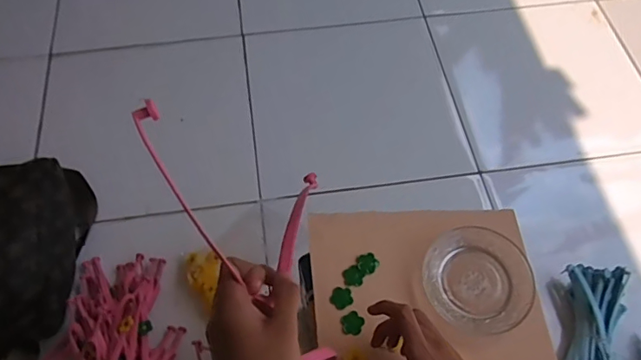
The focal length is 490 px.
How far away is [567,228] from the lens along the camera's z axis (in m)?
0.78

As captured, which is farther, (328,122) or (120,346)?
(328,122)

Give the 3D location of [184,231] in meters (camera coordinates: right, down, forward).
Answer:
(-0.224, 0.084, 0.799)

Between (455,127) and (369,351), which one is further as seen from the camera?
(455,127)

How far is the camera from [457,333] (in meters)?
0.49

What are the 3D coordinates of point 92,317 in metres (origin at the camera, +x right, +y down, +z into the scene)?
(-0.319, 0.191, 0.677)

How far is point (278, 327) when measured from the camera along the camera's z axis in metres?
0.29

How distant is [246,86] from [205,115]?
10.2 cm

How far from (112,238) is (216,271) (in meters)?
0.18

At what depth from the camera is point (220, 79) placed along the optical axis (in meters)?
0.94

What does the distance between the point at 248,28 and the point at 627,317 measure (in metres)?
0.85

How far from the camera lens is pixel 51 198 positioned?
707 mm

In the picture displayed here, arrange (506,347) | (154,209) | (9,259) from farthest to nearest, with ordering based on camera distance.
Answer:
(154,209)
(9,259)
(506,347)

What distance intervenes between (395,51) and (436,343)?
2.365ft

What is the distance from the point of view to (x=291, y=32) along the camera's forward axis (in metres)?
1.03

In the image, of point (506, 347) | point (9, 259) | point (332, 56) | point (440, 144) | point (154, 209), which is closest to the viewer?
point (506, 347)

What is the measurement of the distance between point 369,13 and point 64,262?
2.516 feet

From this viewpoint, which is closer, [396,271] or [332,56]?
[396,271]

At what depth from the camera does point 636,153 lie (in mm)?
925

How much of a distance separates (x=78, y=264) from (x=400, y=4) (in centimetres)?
80.7

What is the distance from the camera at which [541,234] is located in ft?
2.66

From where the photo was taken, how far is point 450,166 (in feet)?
2.91

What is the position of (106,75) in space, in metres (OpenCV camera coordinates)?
(-0.404, -0.198, 0.914)
